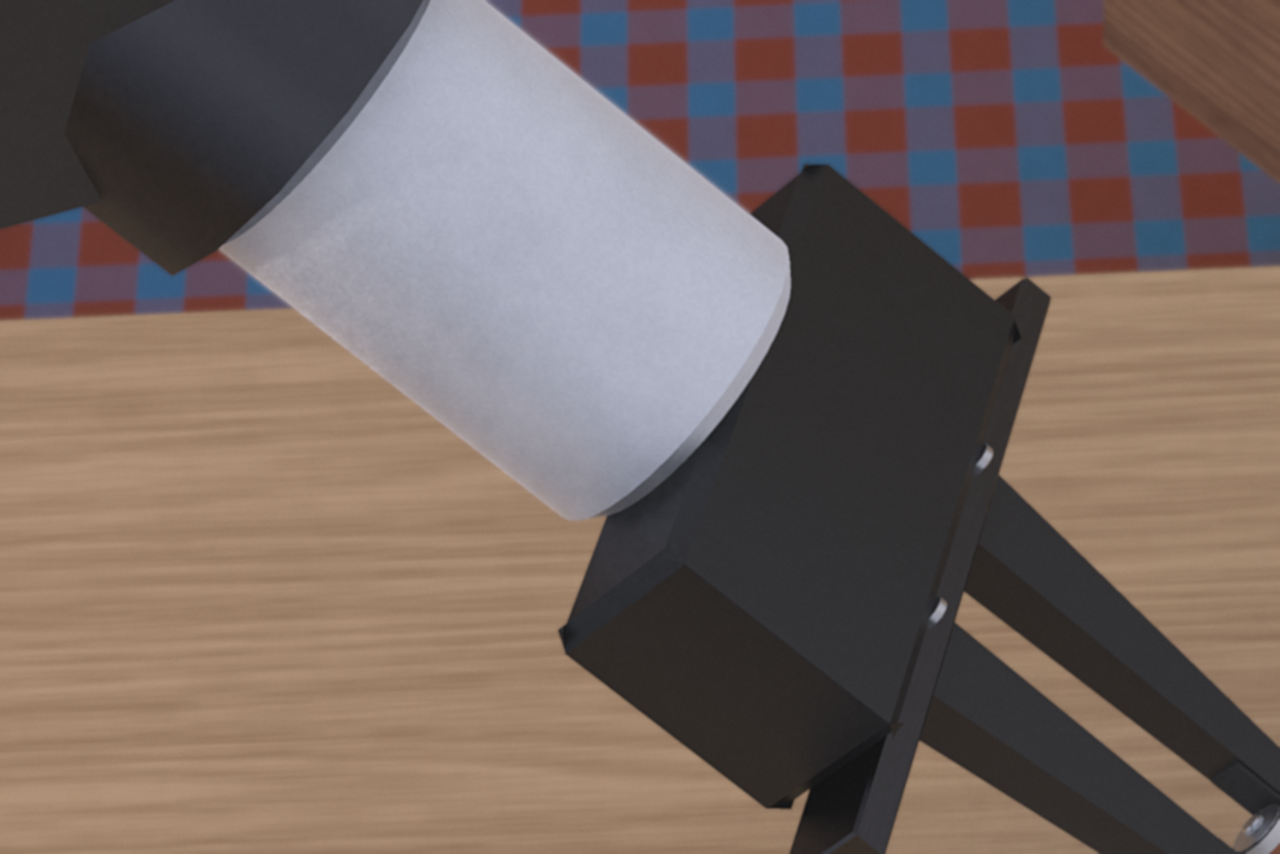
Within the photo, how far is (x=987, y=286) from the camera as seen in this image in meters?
1.077

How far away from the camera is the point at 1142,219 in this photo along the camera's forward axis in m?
2.107

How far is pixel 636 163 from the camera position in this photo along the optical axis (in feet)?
2.514

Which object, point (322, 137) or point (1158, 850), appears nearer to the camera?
point (322, 137)

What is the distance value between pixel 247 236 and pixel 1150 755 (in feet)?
0.968

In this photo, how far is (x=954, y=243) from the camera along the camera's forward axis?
2.104m

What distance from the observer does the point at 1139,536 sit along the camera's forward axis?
40.63 inches

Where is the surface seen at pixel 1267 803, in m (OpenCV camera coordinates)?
(0.095, 0.057, 0.826)

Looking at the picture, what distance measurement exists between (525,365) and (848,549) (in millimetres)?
54

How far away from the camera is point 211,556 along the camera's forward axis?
1043 millimetres

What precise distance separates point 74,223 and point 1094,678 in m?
1.358

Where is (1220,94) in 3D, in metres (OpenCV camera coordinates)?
(0.202, -0.116, 1.893)

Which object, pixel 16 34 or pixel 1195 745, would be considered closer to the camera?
pixel 16 34

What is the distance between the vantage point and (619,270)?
2.490 ft

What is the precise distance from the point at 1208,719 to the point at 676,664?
0.334 ft

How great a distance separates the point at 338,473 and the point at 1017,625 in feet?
0.873

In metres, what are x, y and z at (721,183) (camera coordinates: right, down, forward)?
(0.032, -0.096, 2.134)

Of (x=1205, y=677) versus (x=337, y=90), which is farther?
(x=1205, y=677)

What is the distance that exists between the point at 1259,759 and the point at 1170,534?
20.8 centimetres

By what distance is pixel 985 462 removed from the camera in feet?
2.641

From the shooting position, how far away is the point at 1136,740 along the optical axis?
99.9cm
